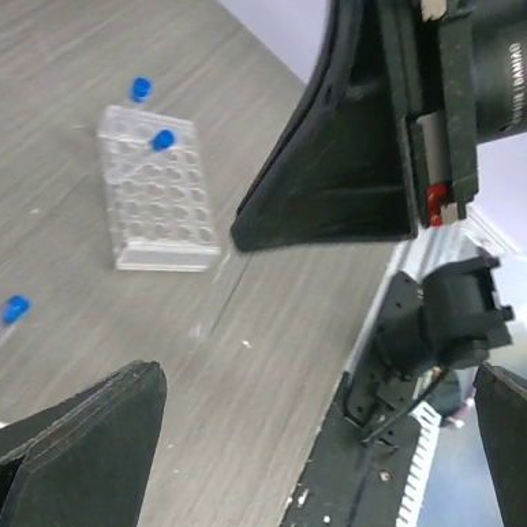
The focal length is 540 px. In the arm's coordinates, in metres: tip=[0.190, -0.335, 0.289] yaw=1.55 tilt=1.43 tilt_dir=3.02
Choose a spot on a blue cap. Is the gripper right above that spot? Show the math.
Blue cap: at (17, 306)
Spot straight below the gripper: (86, 511)
Gap right in the image ≈ -0.074 m
Gap up in the image ≈ 0.122 m
Image right, in the arm's axes = (cos(yaw), sin(yaw)) = (cos(1.55), sin(1.55)) = (0.021, 1.000)
Image up, in the arm's axes = (-sin(yaw), cos(yaw)) = (-1.000, 0.021)
Move = gap right × image right + gap up × image up = -0.074 × (0.021, 1.000) + 0.122 × (-1.000, 0.021) = (-0.124, -0.071) m
Target = tip + move = (0.190, -0.335) + (-0.124, -0.071) = (0.066, -0.406) m
Distance to move = √((-0.124)² + (-0.071)²) = 0.143 m
Lined up (within 0.02 m)? 0.143 ≥ 0.02, so no
